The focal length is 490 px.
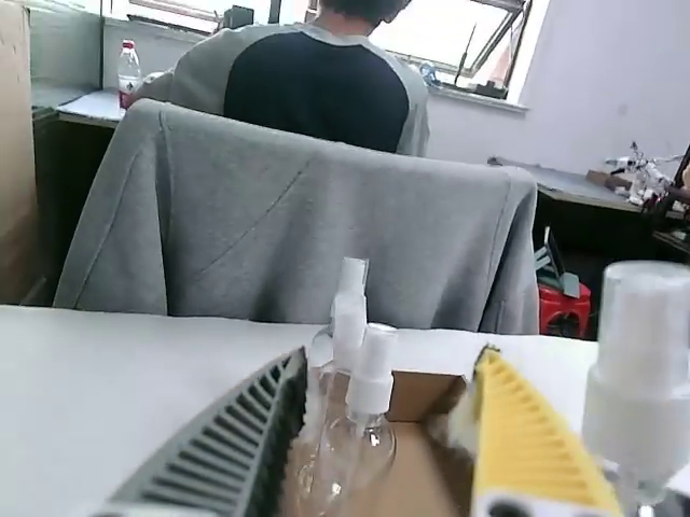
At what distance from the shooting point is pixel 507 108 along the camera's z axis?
2426 millimetres

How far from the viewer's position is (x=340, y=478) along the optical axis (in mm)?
273

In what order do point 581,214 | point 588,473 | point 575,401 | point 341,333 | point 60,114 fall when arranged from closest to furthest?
point 588,473
point 341,333
point 575,401
point 60,114
point 581,214

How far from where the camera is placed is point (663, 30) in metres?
2.36

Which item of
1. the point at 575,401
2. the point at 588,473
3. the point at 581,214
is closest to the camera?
the point at 588,473

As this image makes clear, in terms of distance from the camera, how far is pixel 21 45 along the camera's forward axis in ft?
2.82

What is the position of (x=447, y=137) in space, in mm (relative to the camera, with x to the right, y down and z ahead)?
(505, -613, 2423)

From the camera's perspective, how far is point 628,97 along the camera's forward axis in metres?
2.46

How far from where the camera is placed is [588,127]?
2487 mm

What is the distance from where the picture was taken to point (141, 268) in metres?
0.52

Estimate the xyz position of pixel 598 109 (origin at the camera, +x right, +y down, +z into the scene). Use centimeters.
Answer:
(127.5, -76.5, 246.9)

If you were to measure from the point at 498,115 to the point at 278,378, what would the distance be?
8.382 feet

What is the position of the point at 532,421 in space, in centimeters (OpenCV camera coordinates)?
(3.5, 3.0, 9.2)

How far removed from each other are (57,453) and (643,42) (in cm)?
289.5

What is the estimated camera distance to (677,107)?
97.15 inches

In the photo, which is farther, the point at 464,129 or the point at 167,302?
the point at 464,129

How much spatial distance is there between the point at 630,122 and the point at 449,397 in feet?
8.59

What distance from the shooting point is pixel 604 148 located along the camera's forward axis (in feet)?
8.24

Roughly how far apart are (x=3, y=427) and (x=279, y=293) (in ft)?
0.88

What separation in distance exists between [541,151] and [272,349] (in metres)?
2.37

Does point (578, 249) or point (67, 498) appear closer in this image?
point (67, 498)

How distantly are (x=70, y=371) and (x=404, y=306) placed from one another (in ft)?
1.11

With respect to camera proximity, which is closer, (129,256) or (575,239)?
(129,256)
